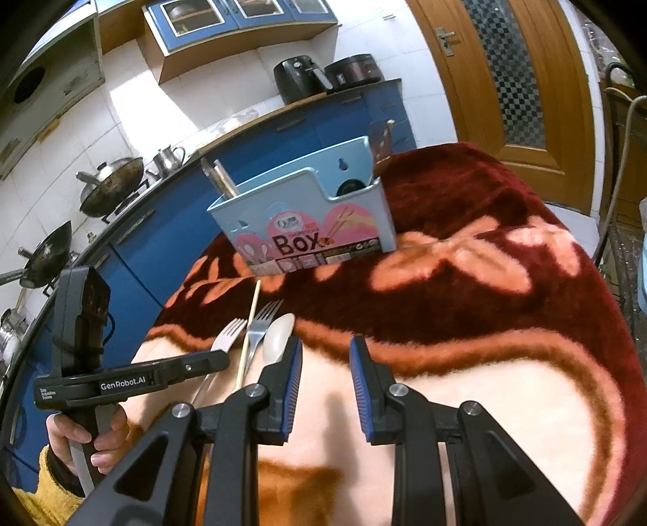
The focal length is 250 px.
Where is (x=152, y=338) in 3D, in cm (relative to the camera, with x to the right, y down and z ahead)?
(-27.2, 9.0, 31.6)

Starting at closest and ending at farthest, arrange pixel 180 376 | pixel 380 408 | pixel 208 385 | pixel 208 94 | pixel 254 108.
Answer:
pixel 380 408 < pixel 180 376 < pixel 208 385 < pixel 208 94 < pixel 254 108

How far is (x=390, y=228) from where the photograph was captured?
0.24 meters

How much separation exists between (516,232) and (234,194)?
0.33 m

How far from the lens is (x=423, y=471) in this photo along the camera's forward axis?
0.04m

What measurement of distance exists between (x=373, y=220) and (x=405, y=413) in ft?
0.63

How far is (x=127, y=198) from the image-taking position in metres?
0.69

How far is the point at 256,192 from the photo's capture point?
225mm

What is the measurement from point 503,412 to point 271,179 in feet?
1.02

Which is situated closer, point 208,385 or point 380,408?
point 380,408

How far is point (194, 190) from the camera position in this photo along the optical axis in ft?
2.16

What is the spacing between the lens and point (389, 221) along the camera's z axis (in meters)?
0.25

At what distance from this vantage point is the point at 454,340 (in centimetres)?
14.3

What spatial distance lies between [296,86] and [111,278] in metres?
1.16

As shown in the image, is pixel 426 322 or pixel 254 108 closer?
pixel 426 322

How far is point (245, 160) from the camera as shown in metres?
0.74

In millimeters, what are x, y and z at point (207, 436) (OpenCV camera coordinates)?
(-39, 51, 63)

